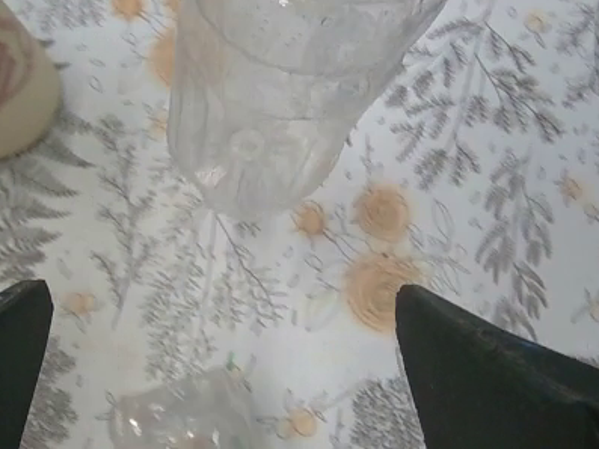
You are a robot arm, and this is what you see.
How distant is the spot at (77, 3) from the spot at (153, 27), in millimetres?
52 mm

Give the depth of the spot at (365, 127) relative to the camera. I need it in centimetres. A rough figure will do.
33 cm

